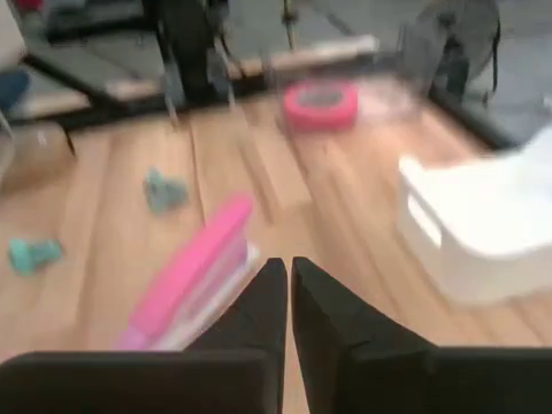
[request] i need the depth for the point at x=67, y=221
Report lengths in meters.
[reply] 0.466 m
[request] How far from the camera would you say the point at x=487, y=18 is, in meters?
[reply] 2.089 m
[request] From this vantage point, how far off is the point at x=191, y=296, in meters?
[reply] 0.309 m
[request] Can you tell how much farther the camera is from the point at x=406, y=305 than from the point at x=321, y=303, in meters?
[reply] 0.271 m
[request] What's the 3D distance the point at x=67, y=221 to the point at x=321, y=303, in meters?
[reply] 0.481 m
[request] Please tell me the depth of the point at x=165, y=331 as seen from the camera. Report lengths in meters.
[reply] 0.293 m
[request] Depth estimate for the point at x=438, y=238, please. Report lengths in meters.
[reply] 0.331 m
